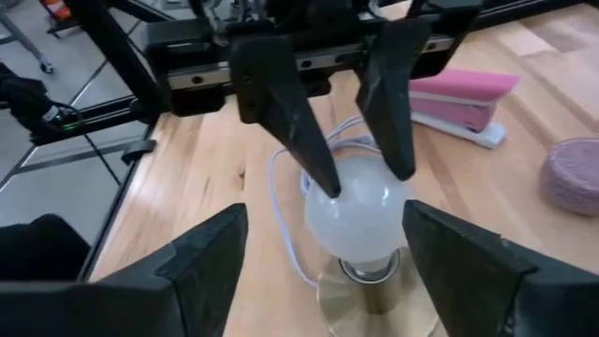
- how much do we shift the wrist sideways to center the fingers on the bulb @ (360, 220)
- Right by 0.7 inches
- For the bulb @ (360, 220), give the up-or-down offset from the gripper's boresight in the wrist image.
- Down by 0.7 inches
